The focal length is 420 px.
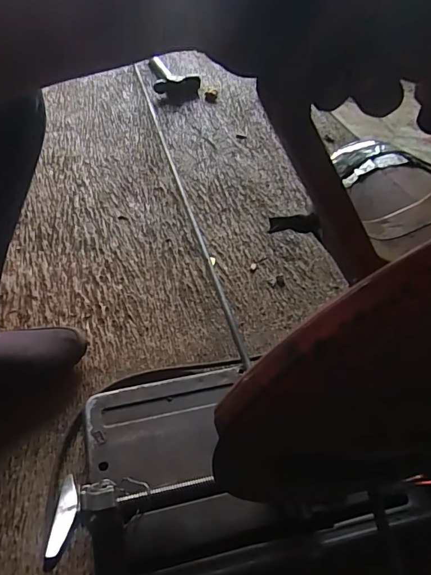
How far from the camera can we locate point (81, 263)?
32.68 inches

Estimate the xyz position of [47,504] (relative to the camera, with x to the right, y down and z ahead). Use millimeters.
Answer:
(-222, 286, 524)

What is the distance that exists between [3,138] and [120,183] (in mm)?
674

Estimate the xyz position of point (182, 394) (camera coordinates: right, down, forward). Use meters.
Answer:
(-0.046, 0.149, 0.576)

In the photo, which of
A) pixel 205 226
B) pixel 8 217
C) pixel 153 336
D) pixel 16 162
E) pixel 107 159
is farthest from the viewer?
pixel 107 159

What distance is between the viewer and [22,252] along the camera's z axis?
0.84 meters

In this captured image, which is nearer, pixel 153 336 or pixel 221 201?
pixel 153 336

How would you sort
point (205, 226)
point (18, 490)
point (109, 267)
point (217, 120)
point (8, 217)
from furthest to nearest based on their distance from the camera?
point (217, 120)
point (205, 226)
point (109, 267)
point (18, 490)
point (8, 217)

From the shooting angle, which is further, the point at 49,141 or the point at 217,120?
the point at 217,120

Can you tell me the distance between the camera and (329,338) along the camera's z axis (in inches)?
6.61

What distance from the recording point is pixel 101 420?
54.1 centimetres

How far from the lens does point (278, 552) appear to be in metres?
0.45

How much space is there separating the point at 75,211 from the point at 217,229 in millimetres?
320

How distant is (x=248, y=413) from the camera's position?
0.635 ft

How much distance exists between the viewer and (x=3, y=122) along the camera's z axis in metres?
0.34

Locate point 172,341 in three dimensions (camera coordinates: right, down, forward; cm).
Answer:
(-7.5, 9.5, 72.0)

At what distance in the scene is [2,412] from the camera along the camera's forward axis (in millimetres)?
622

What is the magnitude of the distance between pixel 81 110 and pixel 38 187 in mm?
383

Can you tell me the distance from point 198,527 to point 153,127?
3.337 ft

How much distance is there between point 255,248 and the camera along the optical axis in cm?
88.9

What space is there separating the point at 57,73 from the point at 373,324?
203 millimetres

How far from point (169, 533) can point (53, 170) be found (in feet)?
2.86

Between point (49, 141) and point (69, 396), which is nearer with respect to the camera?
point (69, 396)
